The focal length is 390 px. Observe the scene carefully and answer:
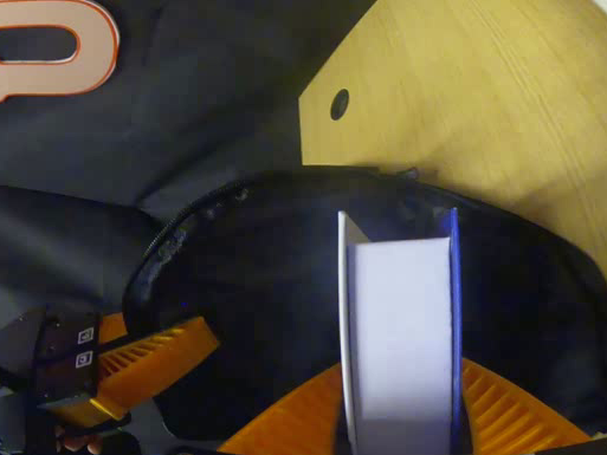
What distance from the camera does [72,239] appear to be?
0.79m

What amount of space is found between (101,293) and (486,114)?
84.9 cm

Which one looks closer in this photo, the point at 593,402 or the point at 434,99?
the point at 593,402

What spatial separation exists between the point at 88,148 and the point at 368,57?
0.65 meters

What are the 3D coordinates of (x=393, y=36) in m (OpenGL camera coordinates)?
(0.115, 0.311, -0.468)

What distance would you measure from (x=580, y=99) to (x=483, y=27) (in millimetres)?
160

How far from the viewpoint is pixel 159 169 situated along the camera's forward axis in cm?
92.1

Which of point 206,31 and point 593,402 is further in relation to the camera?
point 206,31

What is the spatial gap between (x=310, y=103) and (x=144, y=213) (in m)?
0.58

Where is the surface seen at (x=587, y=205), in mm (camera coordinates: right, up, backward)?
(207, 17, -223)

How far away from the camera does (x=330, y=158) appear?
1.968 feet

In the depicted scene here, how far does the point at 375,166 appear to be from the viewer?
48.3cm

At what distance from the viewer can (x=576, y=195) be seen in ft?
0.76

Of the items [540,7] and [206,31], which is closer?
[540,7]

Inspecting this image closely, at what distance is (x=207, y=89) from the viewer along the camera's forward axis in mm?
670

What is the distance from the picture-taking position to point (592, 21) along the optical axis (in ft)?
0.66

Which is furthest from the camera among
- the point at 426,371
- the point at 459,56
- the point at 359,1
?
the point at 359,1

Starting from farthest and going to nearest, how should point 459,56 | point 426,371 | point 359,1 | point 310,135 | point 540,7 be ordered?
point 310,135, point 359,1, point 459,56, point 540,7, point 426,371

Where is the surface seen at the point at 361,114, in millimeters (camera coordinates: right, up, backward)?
(80, 188, -526)

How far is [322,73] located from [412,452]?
27.86 inches

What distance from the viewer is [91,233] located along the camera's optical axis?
0.83 metres

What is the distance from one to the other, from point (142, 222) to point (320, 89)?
1.990 feet

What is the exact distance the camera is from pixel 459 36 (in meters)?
0.35
